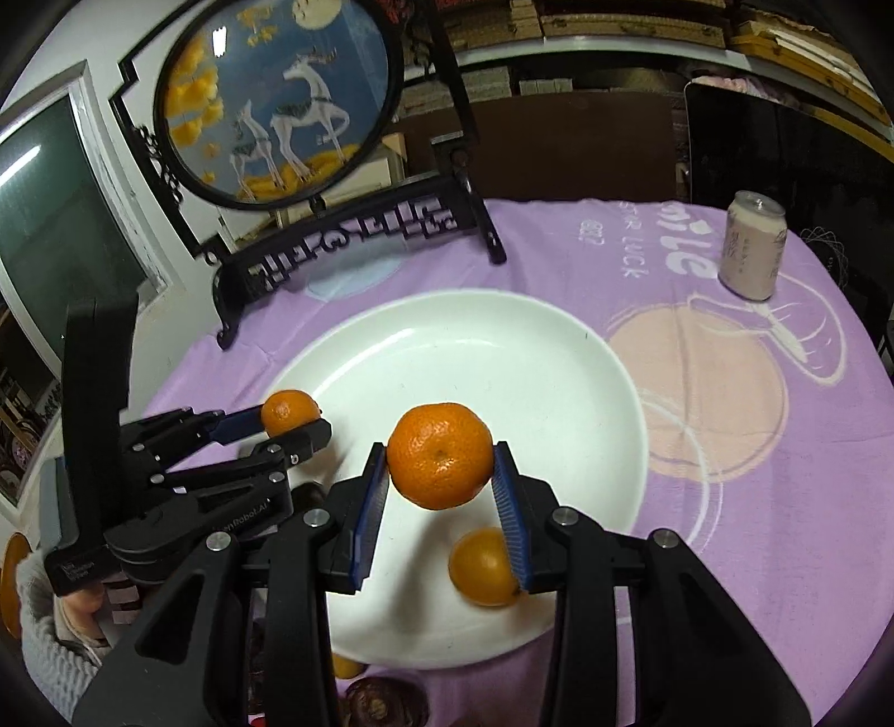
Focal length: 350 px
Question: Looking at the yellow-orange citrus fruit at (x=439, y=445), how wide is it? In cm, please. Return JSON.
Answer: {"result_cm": 3.5}

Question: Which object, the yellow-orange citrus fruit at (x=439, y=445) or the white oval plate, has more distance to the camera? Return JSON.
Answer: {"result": "white oval plate"}

